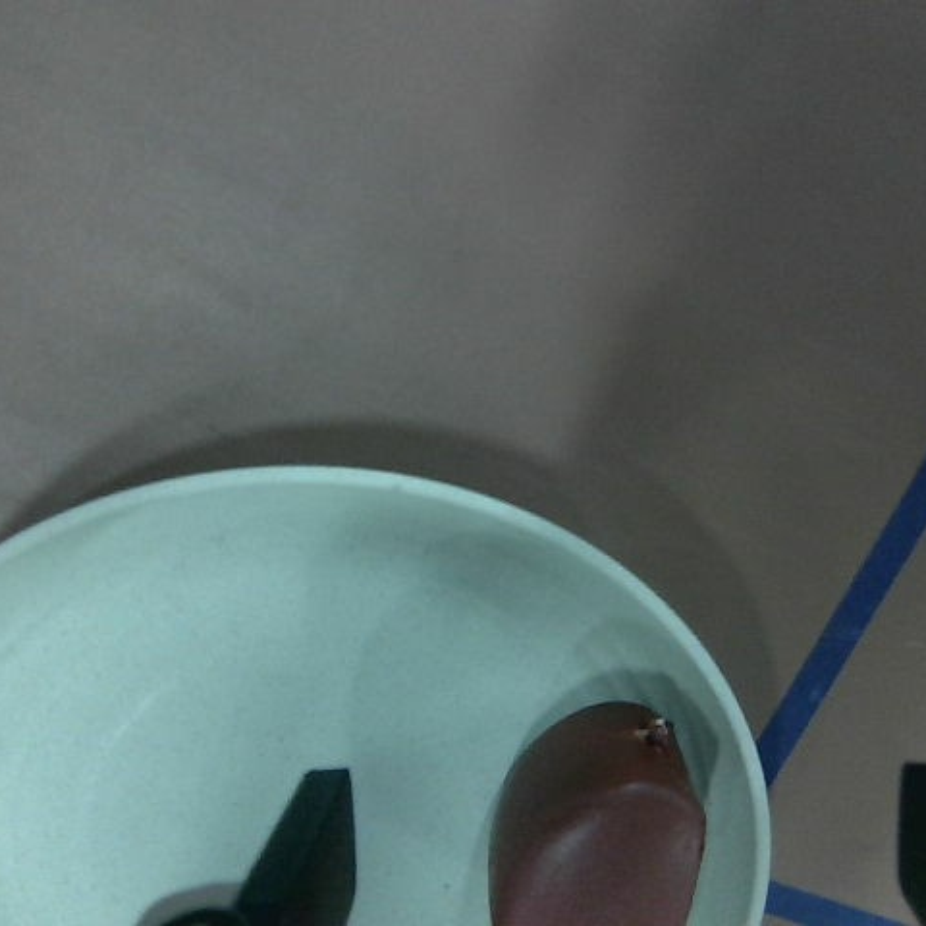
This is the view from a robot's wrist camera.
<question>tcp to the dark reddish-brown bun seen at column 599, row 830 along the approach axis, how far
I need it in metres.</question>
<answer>0.015</answer>
